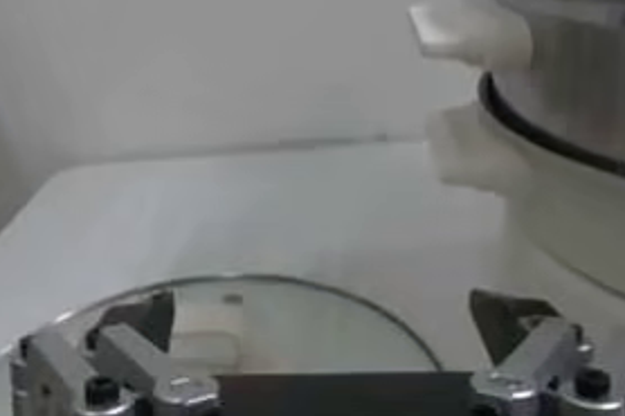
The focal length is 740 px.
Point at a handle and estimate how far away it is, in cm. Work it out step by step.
Location: (475, 32)
Edges: (414, 29), (529, 29)
Span in pixels = 529 − 414 = 115 px
True span ≈ 5.1 cm
Depth = focal length × true span / span in pixels = 740 × 5.1 / 115 = 32.8 cm
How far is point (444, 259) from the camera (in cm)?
51.1
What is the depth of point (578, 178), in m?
0.293
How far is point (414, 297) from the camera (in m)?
0.474
